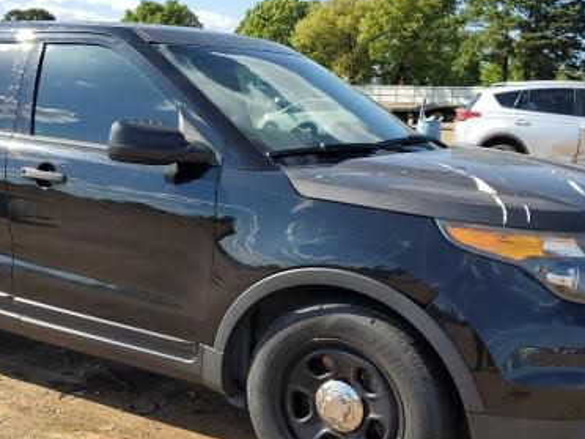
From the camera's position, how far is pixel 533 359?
277 cm

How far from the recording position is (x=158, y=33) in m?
3.83

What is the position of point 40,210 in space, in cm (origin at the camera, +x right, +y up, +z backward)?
(-116, 5, -371)

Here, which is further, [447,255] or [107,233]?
[107,233]

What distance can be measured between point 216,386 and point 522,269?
133 centimetres

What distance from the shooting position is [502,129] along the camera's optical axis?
43.3 feet

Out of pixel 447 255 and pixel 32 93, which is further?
pixel 32 93

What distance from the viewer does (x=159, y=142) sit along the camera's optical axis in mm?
3194

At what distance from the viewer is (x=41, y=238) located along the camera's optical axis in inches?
146

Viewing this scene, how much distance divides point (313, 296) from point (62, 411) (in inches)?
63.4

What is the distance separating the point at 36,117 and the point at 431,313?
212 centimetres

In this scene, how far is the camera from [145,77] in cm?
359

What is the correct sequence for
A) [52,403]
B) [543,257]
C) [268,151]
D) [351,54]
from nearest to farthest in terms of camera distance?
[543,257], [268,151], [52,403], [351,54]

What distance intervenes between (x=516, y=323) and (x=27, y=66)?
8.49 ft

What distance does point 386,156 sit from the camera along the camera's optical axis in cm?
358

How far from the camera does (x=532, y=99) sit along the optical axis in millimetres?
13417

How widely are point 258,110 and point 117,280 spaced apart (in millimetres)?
963

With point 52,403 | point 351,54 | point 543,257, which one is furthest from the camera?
point 351,54

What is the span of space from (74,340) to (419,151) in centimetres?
181

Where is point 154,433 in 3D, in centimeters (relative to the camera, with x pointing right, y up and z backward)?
(-65, -101, -377)

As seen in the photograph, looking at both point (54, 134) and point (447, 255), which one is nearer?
point (447, 255)

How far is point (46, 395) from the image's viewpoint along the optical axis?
4.17 meters

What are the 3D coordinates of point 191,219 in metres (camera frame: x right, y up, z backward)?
(-0.41, 0.00, -3.31)
